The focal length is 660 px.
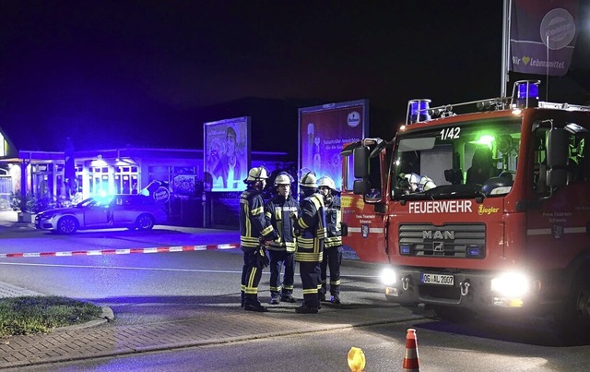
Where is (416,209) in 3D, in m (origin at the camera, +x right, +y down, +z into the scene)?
(1.52, 0.29, 8.20)

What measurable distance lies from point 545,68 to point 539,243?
704 cm

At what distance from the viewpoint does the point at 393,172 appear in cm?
867

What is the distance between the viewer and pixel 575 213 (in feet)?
24.8

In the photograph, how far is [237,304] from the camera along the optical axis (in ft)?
34.0

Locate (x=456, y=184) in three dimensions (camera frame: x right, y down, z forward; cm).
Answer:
(200, -2, 812)

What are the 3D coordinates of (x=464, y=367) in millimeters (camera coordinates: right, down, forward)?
(1697, 1821, 6578)

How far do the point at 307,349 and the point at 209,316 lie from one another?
2.31m

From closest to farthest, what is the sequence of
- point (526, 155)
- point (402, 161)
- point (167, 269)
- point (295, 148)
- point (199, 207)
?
point (526, 155), point (402, 161), point (167, 269), point (199, 207), point (295, 148)

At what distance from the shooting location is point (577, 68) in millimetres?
18734

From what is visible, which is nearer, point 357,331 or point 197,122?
point 357,331

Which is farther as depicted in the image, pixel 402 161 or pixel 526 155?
pixel 402 161

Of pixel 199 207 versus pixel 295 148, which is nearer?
pixel 199 207

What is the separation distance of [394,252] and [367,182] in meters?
1.07

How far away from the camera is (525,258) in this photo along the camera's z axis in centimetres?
717

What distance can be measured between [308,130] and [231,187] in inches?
262

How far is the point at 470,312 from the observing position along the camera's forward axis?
31.6 ft

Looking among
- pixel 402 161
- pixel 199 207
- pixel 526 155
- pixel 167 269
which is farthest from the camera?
pixel 199 207

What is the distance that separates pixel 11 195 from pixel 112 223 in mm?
17790

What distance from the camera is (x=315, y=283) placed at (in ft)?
31.3

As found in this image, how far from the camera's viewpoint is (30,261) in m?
16.5

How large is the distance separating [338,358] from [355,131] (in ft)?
47.2

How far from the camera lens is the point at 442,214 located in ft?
25.9
